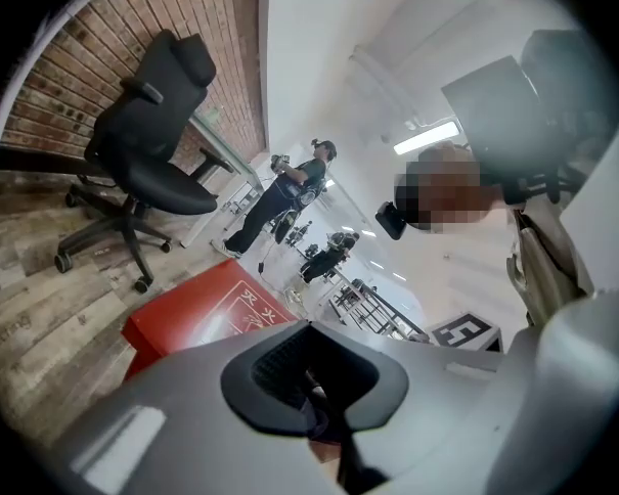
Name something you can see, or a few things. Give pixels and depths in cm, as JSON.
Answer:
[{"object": "ceiling strip light", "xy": [431, 140], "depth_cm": 151.6}]

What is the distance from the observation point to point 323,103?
2187 millimetres

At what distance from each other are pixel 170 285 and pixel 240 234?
890 millimetres

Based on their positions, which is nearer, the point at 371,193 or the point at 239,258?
the point at 239,258

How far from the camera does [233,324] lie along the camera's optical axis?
0.480 ft

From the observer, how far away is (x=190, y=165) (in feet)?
4.42

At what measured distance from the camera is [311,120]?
2.54 metres

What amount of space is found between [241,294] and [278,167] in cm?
148.3

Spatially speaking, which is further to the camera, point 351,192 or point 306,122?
point 351,192

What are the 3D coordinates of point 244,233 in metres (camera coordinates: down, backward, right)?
(-0.137, -1.452, -0.646)

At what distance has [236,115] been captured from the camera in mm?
1258

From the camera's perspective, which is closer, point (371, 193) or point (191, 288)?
point (191, 288)

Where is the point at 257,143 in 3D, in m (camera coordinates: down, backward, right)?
(-1.765, -2.253, -0.878)

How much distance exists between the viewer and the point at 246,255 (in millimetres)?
1923

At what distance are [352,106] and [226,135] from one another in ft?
7.61

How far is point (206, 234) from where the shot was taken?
1401mm

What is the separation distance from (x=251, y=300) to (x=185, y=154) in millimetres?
1789

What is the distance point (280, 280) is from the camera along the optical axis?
7.504 feet
